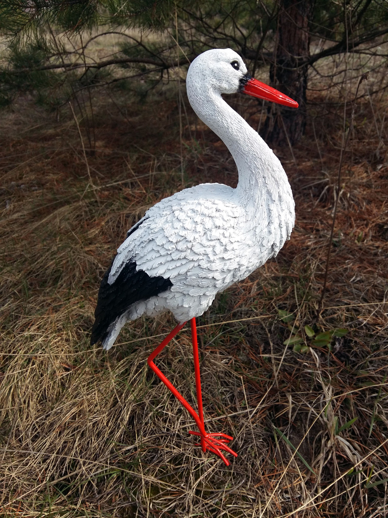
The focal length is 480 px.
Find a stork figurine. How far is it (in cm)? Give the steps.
Position in the image: (202, 229)
Edge pixels: (155, 372), (242, 61)
Size in the image = sqrt((242 - 155)^2 + (372 - 61)^2) = 323 px
Real size: about 56.0 cm
Depth = focal length * real size / size in the image = 480 * 56.0 / 323 = 83.2 cm
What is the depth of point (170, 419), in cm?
106.4
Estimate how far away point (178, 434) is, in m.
1.04
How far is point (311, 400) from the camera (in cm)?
103.8
